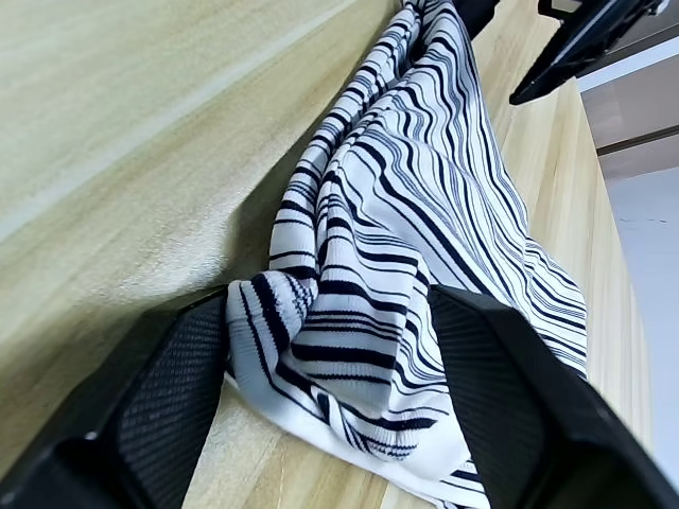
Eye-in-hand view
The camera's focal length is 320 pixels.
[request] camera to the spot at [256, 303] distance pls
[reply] 8.9 centimetres
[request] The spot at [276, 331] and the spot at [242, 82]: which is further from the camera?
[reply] the spot at [242, 82]
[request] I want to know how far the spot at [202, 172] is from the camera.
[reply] 9.8 centimetres
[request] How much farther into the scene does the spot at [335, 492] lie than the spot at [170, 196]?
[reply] 2.1 centimetres
